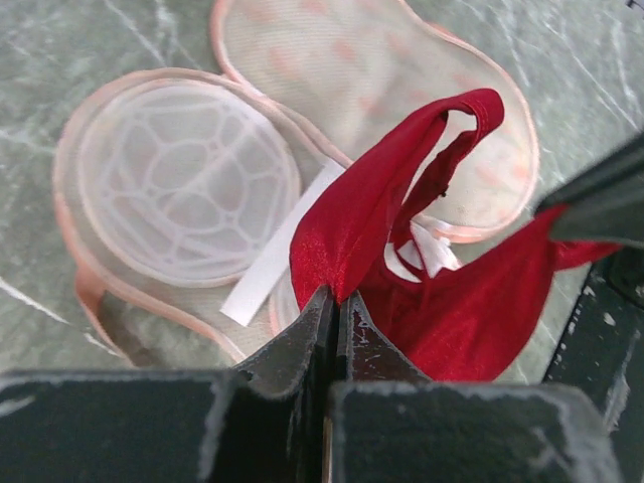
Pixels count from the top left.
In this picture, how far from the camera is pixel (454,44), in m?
About 0.410m.
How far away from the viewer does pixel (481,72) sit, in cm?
About 40.9cm from the camera.
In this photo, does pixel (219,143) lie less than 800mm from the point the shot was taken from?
yep
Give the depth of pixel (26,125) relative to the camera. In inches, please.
Depth: 12.9in.
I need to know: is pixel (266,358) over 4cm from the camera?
yep
